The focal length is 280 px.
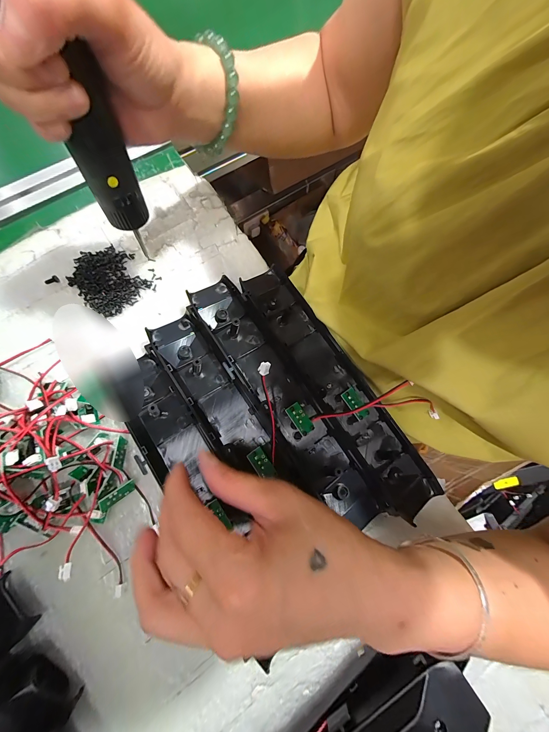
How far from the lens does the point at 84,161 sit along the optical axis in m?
0.182

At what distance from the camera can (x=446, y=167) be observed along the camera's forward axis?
0.127 m

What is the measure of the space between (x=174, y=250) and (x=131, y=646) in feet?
1.201

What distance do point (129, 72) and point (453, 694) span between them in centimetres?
46.3

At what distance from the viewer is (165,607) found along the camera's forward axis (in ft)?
0.427

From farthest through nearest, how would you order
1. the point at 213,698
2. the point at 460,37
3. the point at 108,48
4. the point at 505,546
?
the point at 213,698, the point at 505,546, the point at 108,48, the point at 460,37

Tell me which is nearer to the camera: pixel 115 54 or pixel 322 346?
pixel 115 54

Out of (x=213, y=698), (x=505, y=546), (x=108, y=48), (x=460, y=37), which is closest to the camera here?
(x=460, y=37)

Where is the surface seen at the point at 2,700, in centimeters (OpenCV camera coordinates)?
(-18.6, 22.8, 18.8)

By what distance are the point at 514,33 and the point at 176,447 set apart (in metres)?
0.317

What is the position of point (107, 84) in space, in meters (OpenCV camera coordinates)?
(-0.098, -0.165, 0.162)

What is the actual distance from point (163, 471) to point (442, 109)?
0.306m

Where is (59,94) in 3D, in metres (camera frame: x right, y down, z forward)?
(-0.109, -0.138, 0.140)

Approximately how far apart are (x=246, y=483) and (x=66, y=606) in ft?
0.727

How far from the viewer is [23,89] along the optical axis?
13.6 centimetres

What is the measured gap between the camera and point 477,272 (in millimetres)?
136

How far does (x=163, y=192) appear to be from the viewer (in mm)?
322

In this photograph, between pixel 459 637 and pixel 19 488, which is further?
pixel 19 488

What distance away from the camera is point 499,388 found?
145mm

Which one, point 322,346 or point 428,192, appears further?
point 322,346

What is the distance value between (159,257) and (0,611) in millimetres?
333

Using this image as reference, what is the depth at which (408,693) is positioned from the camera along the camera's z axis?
0.195 m

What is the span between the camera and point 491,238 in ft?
0.415
